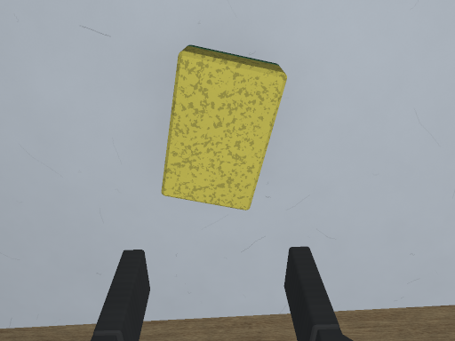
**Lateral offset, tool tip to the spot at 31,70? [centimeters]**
11.4cm to the left

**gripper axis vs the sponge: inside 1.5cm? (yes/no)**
no

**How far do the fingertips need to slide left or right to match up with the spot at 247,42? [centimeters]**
2.0cm to the right

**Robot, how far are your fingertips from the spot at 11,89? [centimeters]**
approx. 17.8cm

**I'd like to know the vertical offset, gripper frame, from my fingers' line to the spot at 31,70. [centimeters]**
5.7cm up

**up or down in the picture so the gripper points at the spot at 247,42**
up

